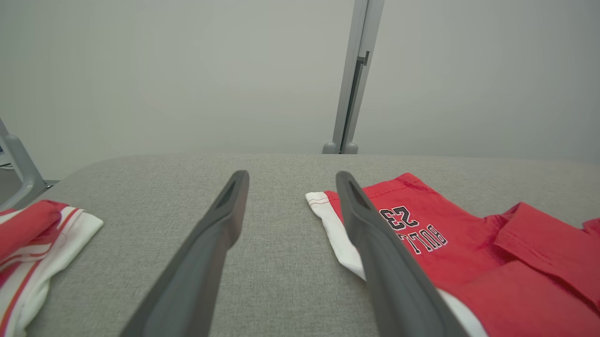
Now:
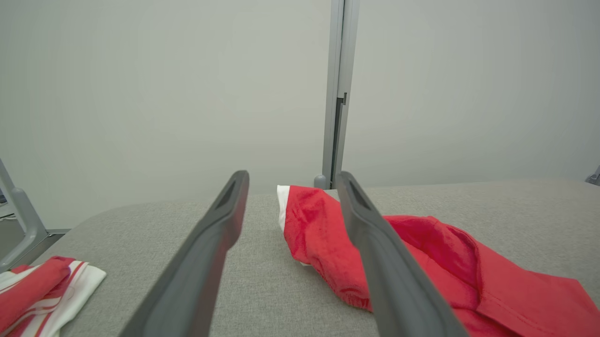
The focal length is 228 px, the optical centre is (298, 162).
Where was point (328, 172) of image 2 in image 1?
[339, 135]
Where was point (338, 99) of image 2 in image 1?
[359, 58]
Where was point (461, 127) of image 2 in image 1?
[485, 101]
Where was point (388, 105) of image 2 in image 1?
[412, 70]
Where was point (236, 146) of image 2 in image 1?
[244, 104]
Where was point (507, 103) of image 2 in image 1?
[537, 80]
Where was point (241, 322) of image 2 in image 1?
[256, 281]
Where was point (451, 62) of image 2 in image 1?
[487, 26]
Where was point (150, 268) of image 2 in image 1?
[153, 219]
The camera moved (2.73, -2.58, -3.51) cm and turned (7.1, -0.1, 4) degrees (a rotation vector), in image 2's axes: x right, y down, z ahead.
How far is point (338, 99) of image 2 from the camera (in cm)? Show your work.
In image 1: (359, 58)
Lens distortion: small
With the camera's turn undone = (359, 58) rotated by (-7.1, 0.1, -4) degrees = (350, 87)
Parallax in x = 350 - 338 = 12 px
Pixels from centre = 350 - 298 = 52 px
Depth = (focal length · move right - pixels from centre · move ahead) / parallax = (228 · 2.73 - 52 · (-3.51)) / 12 = (622.44 - (-182.52)) / 12 = 804.96 / 12 = 67.1 cm
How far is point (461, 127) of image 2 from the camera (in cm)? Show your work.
In image 1: (485, 101)
Lens distortion: too large to triangulate
Depth ≈ 70.7 cm
